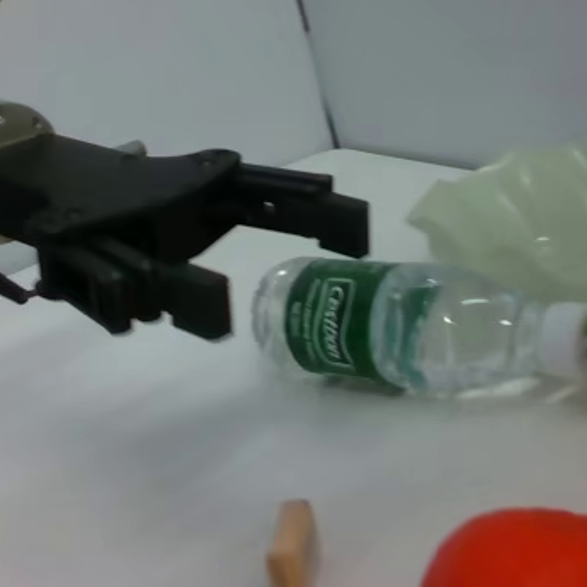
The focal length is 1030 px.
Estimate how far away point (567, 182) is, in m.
0.623
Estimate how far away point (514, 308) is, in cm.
45.1
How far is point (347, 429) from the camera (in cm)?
48.6
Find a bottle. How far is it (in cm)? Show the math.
Position in the image: (412, 327)
Edge pixels: (422, 391), (436, 266)
Size in pixels = √((436 − 422)² + (391 − 266)²) = 126 px
Actual size ≈ 5.8 cm
Distance = focal length × actual size / size in pixels = 1030 × 5.8 / 126 = 47.4 cm
